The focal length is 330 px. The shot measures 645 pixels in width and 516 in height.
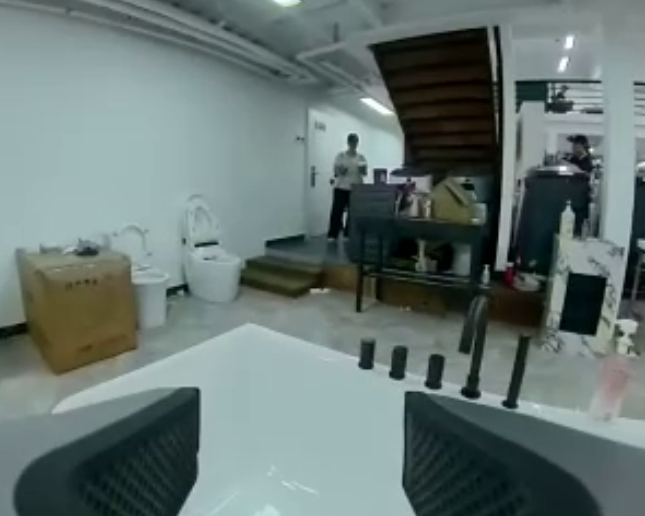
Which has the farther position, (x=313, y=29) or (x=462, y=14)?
(x=313, y=29)

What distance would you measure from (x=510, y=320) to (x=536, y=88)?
7317 millimetres

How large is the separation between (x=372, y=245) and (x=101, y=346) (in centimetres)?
246.8

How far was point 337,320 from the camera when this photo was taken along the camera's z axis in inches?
109.49

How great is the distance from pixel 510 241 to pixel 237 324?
8.801 ft

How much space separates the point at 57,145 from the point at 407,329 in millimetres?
3126

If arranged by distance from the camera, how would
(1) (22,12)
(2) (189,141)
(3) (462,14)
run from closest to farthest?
1. (1) (22,12)
2. (3) (462,14)
3. (2) (189,141)

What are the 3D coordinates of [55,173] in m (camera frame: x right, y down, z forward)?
(-2.042, -0.628, 2.046)

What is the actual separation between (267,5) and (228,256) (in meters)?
2.57

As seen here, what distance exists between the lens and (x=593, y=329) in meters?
1.98

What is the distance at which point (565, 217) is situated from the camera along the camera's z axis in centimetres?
228.4

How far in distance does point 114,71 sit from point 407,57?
3.06 m

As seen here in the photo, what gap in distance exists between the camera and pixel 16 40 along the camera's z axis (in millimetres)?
1537

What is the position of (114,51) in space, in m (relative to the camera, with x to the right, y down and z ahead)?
(-1.767, -1.765, 2.223)

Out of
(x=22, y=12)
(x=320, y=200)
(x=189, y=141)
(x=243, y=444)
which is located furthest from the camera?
(x=320, y=200)

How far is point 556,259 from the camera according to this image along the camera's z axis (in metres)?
2.18

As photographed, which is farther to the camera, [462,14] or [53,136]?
[462,14]

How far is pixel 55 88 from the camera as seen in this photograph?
1.90m

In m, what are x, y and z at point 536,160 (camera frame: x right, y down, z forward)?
(2.528, -1.107, 3.450)

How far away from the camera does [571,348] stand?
6.805 feet

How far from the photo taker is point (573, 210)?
2.48 m

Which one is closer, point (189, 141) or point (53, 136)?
point (53, 136)

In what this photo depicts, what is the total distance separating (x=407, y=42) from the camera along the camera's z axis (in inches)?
125.64
